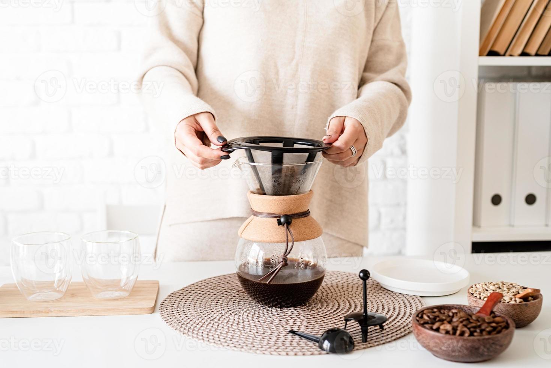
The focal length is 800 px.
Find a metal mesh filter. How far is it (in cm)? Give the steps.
Pixel: (278, 164)
Endpoints: (222, 149), (319, 167)
Size in pixels = √((319 - 222)² + (167 - 149)²) = 99 px
Real size ≈ 14.2 cm
Depth = focal length × real size / size in pixels = 800 × 14.2 / 99 = 114.7 cm
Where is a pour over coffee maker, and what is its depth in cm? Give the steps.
Pixel: (280, 220)
Endpoints: (277, 138), (283, 306)
Size in pixels = √((283 - 277)² + (306 - 138)²) = 168 px
Real size ≈ 24.2 cm
Depth = focal length × real size / size in pixels = 800 × 24.2 / 168 = 115.2 cm
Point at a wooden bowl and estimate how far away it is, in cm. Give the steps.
Pixel: (462, 343)
Endpoints: (413, 334), (508, 344)
Size in pixels = √((508 - 413)² + (344 - 334)²) = 96 px
Real size ≈ 11.7 cm
Depth = focal length × real size / size in pixels = 800 × 11.7 / 96 = 97.5 cm
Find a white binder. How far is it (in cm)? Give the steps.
Pixel: (494, 154)
Endpoints: (491, 226), (497, 84)
Size in pixels = √((497 - 491)² + (226 - 84)²) = 142 px
Real size ≈ 32.4 cm
Depth = focal length × real size / size in pixels = 800 × 32.4 / 142 = 182.5 cm
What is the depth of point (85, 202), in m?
2.032
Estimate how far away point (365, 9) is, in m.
1.521
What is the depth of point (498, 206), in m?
1.845
